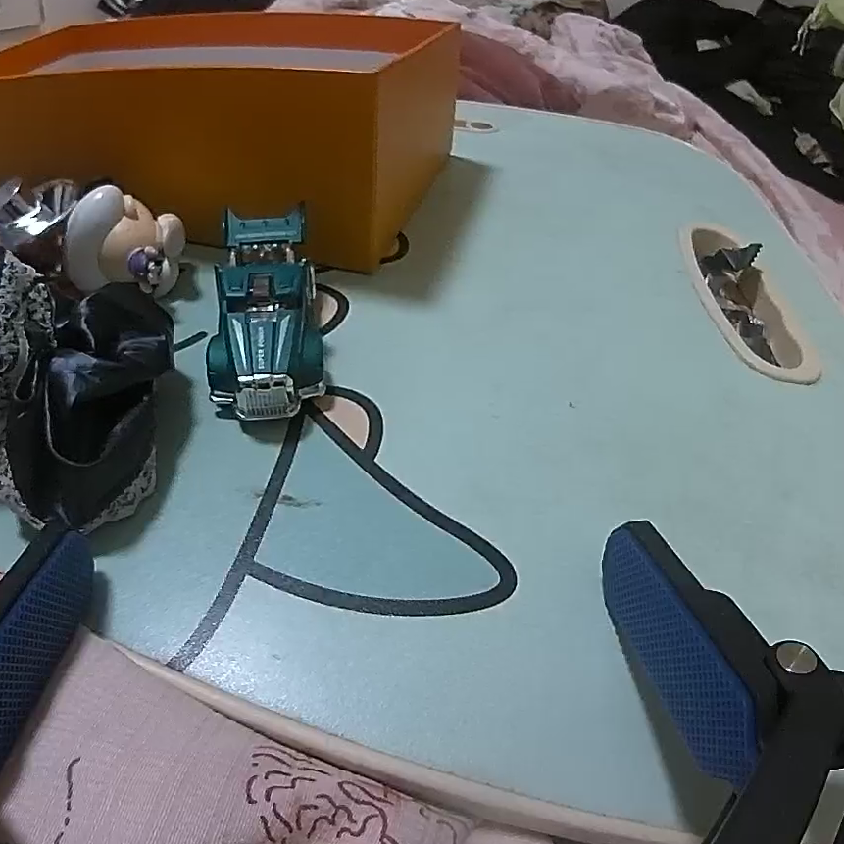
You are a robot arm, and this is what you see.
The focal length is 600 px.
Given the teal toy car at 269,350 and the orange box at 247,112, return the one farther from the camera. orange box
For the teal toy car at 269,350, is its width over 1 centimetre? yes
how far the orange box at 247,112 from the teal toy car at 269,350
(in centimeters) Digits only. 8.4
